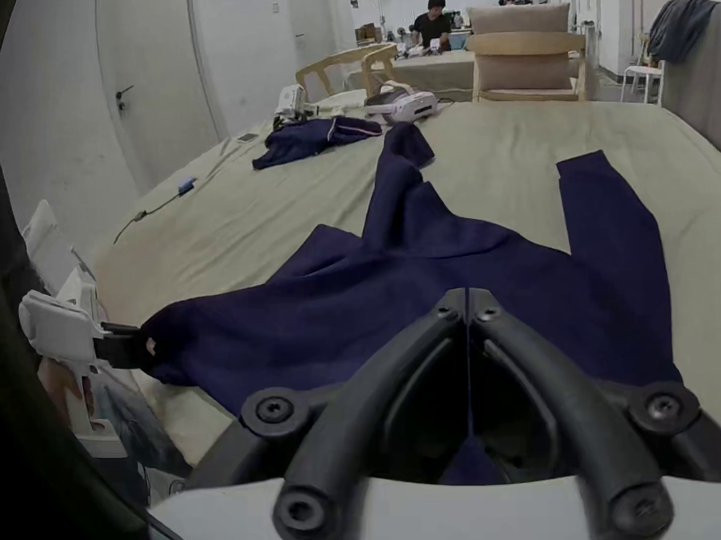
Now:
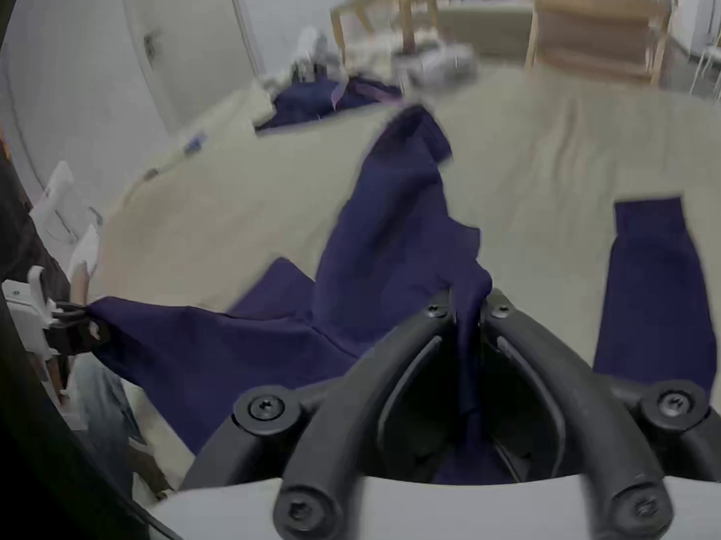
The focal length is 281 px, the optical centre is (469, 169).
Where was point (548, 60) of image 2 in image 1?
[491, 97]
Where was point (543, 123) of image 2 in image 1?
[496, 133]
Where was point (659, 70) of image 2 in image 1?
[584, 91]
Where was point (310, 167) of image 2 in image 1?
[319, 182]
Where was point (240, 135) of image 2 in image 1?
[234, 174]
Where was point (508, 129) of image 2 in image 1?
[472, 140]
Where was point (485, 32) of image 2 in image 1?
[432, 85]
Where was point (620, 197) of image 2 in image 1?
[559, 160]
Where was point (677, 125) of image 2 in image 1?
[598, 119]
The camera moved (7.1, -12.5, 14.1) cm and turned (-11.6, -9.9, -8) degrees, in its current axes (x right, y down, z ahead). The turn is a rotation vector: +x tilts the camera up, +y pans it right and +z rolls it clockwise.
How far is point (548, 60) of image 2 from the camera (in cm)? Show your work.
Same point in image 1: (491, 97)
Lens distortion: too large to triangulate
Depth ≈ 101.8 cm
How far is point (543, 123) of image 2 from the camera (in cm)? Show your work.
Same point in image 1: (496, 133)
Lens distortion: small
Without the rotation = (496, 133) rotated by (11.6, 9.9, 8) degrees = (558, 79)
Parallax in y = 79 − 123 = -44 px
Pixels from centre = 79 − 169 = -90 px
Depth = (focal length × move down − pixels from centre × move ahead) ÷ parallax = (281 × (-12.5) − (-90) × 14.1) ÷ (-44) = (-3512.5 − (-1269)) ÷ (-44) = -2243.5 ÷ (-44) = 51.0 cm
